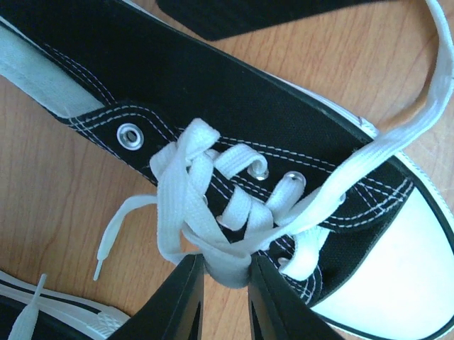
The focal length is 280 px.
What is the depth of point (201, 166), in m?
0.096
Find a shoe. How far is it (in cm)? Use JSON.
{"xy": [362, 248], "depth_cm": 11.1}
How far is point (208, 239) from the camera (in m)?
0.095
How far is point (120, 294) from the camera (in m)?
0.182
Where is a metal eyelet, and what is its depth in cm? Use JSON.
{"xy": [130, 136], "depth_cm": 10.1}
